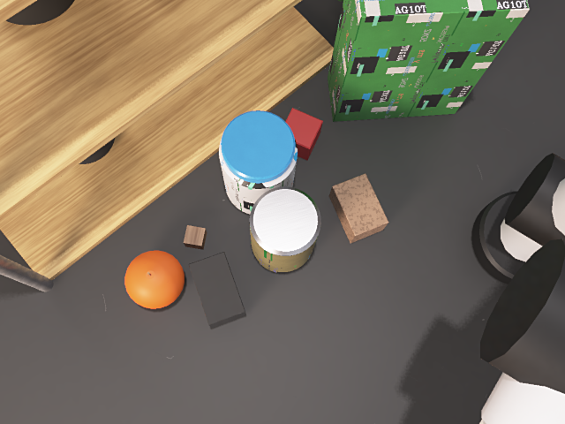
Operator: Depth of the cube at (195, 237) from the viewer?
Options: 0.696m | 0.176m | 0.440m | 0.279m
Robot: 0.696m
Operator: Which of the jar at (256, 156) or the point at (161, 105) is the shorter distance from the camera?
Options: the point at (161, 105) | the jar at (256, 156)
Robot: the jar at (256, 156)
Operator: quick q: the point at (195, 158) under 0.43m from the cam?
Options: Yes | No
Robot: No
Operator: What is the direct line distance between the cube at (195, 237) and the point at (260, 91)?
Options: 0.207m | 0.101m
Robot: 0.207m
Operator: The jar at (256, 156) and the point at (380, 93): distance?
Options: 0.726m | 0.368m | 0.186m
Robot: 0.186m
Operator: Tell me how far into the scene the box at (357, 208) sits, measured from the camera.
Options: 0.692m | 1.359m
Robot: 0.692m
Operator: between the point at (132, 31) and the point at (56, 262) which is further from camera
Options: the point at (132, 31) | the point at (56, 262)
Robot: the point at (56, 262)
